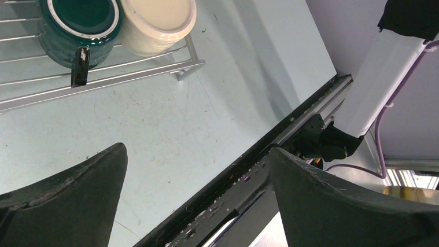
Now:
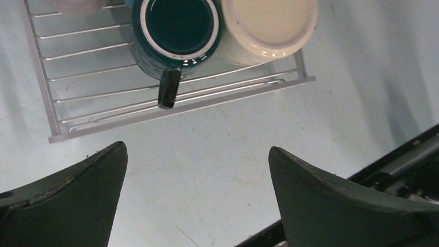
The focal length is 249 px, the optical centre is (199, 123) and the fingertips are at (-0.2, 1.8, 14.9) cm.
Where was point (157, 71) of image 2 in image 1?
[68, 55]
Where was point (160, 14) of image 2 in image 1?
[66, 0]
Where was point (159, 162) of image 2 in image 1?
[77, 150]
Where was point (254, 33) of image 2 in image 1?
[149, 21]
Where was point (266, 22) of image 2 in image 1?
[158, 12]
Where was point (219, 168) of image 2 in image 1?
[137, 151]
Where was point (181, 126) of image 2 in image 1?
[97, 115]
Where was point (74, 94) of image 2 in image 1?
out of view
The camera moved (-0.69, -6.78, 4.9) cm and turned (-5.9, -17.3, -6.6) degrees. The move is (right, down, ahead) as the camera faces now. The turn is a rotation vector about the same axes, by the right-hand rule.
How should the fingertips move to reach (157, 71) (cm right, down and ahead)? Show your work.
Match in image 1: (68, 55)
Lens distortion: small
Corrected for the turn = (68, 55) rotated by (5.9, 17.3, 6.6) degrees = (159, 25)
Shift in y = 25 − 71 = -46 px
Pixels from centre = 25 − 123 = -98 px
Depth = (focal length × move down − pixels from centre × move ahead) / shift = (249 × (-6.78) − (-98) × 4.9) / (-46) = (-1688.22 − (-480.2)) / (-46) = -1208.02 / (-46) = 26.3 cm
Right of the camera = (x − centre x) × depth / focal length = (157 − 199) × 26.3 / 249 = -4.4 cm
Down from the camera = (y − centre y) × depth / focal length = (71 − 123) × 26.3 / 249 = -5.5 cm
From the fingertips = (right, down, depth) − fingertips = (-4.4, -5.5, 26.3) − (-0.2, 1.8, 14.9) = (-4.2, -7.3, 11.4) cm
Between the fingers? no
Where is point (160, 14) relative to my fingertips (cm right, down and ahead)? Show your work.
Match in image 1: (66, 0)
Lens distortion: small
Corrected for the turn = (66, 0) rotated by (5.9, 17.3, 6.6) degrees = (162, -29)
Shift in y = -29 − 14 = -43 px
Pixels from centre = -29 − 123 = -152 px
Depth = (focal length × move down − pixels from centre × move ahead) / shift = (249 × (-6.78) − (-152) × 4.9) / (-43) = (-1688.22 − (-744.8)) / (-43) = -943.42 / (-43) = 21.9 cm
Right of the camera = (x − centre x) × depth / focal length = (160 − 199) × 21.9 / 249 = -3.4 cm
Down from the camera = (y − centre y) × depth / focal length = (14 − 123) × 21.9 / 249 = -9.6 cm
From the fingertips = (right, down, depth) − fingertips = (-3.4, -9.6, 21.9) − (-0.2, 1.8, 14.9) = (-3.2, -11.4, 7.0) cm
Between the fingers? no
